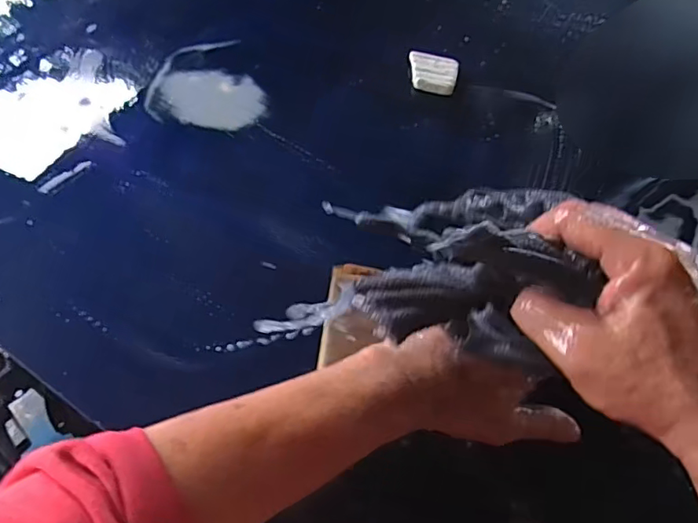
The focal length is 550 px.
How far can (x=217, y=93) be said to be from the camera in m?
0.574

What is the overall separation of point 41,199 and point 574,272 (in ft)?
1.535

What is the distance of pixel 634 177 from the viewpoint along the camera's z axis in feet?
1.761

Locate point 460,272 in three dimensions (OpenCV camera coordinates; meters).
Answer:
(0.061, 0.006, 0.304)

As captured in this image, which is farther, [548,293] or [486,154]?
[486,154]

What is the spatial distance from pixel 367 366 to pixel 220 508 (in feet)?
0.392

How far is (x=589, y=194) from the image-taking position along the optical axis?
52.2 cm

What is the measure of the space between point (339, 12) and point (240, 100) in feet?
0.712

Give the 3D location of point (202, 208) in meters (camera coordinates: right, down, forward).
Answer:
(-0.137, -0.050, 0.515)

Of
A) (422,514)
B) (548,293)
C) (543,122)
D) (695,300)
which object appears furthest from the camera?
(543,122)

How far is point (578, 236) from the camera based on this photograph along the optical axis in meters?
0.274

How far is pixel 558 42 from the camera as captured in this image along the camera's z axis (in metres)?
0.682

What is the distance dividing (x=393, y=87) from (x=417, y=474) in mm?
397

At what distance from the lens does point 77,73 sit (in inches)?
23.99

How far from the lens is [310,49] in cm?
63.5

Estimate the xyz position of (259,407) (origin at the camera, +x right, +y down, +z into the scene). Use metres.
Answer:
(-0.051, 0.083, 0.313)

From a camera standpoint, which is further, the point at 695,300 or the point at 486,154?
the point at 486,154

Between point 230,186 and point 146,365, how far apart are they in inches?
7.09

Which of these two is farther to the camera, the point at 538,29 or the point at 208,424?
the point at 538,29

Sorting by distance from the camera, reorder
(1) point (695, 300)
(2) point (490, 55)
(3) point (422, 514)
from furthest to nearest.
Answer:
(2) point (490, 55) > (3) point (422, 514) > (1) point (695, 300)

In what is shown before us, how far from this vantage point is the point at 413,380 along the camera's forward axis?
343 mm

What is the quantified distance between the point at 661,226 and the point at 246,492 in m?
0.442

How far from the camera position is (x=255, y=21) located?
0.676 metres
